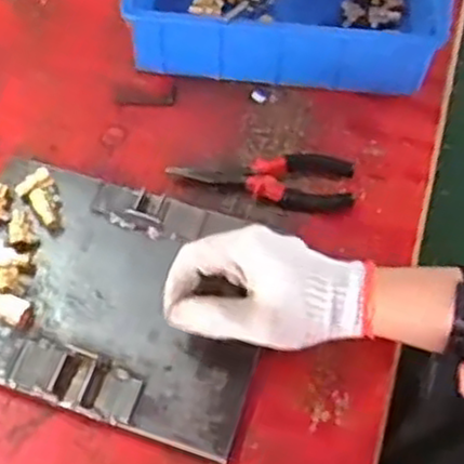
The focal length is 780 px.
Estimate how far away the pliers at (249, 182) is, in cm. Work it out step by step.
Edges: (165, 172), (353, 172)
Physical size across the line of sight ~ 16.3 cm
Size in pixels = 353 - 165 = 188 px
Depth = focal length * physical size / size in pixels = 780 * 16.3 / 188 = 67.6 cm
